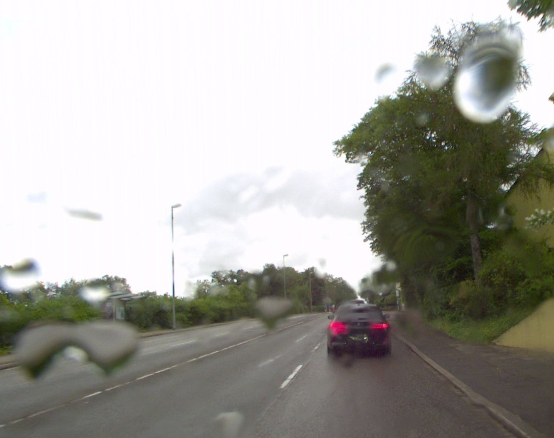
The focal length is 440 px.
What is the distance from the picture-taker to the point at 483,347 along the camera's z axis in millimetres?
11642

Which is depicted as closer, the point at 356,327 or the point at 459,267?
the point at 356,327

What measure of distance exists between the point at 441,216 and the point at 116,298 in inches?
919

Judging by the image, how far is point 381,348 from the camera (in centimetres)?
1116

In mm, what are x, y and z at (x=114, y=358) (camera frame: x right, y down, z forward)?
(-5371, 4707, 15403)

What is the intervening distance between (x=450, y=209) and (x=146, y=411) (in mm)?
16016

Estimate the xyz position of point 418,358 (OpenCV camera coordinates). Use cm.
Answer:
(379, 364, 1093)

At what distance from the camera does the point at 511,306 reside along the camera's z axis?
15.0m

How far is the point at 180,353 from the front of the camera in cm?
1483

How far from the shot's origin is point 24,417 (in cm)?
656

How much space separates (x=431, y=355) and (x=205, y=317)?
124 ft

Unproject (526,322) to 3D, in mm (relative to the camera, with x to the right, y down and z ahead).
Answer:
(8053, 3214, 12812)

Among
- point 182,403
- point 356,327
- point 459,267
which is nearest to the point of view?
point 182,403

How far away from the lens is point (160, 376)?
988 cm

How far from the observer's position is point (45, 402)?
761 centimetres

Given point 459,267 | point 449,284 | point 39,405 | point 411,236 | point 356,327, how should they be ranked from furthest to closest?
point 411,236 → point 449,284 → point 459,267 → point 356,327 → point 39,405

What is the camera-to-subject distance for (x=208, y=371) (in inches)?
402

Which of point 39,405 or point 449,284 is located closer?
point 39,405

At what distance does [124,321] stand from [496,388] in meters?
31.2

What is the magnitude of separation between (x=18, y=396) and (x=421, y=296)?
21.6 meters

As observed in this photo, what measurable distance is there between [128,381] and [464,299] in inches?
449

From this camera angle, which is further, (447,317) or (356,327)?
(447,317)

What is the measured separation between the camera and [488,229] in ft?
64.0
